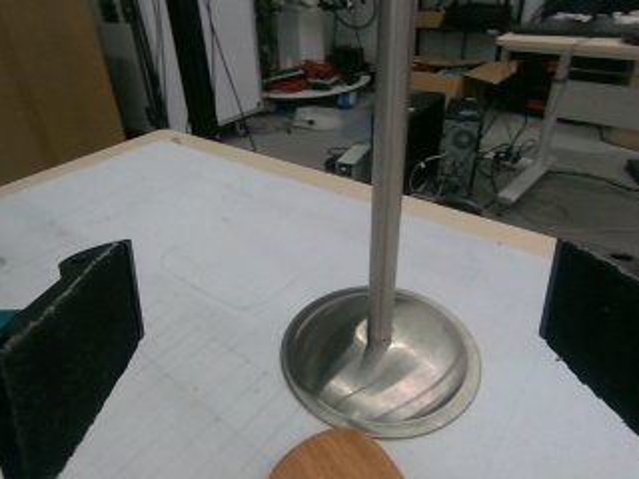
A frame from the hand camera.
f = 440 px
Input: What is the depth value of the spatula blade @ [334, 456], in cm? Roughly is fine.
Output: Roughly 26 cm.
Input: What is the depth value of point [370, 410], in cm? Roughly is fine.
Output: Roughly 29 cm.
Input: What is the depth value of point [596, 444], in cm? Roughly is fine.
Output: Roughly 27 cm.
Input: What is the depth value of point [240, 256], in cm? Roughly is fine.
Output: Roughly 45 cm.
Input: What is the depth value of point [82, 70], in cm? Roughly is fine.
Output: Roughly 180 cm.
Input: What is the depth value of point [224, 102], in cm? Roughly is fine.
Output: Roughly 265 cm.
